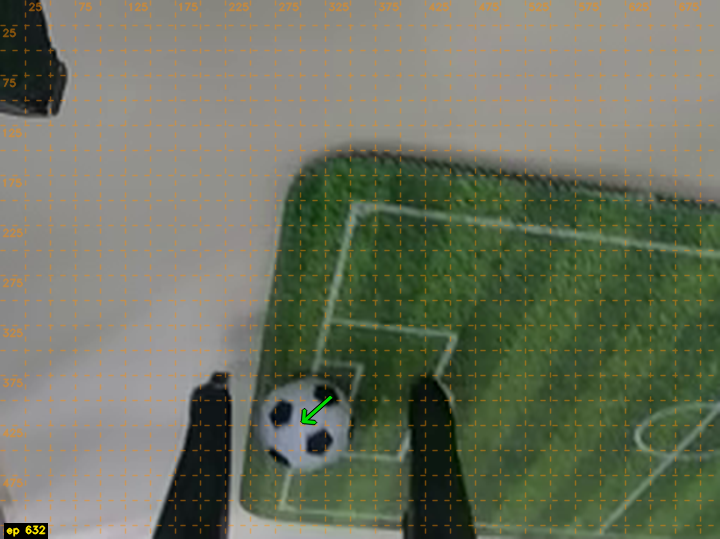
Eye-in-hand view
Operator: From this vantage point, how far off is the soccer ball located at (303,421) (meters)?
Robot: 0.262 m
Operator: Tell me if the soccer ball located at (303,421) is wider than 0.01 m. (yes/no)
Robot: yes
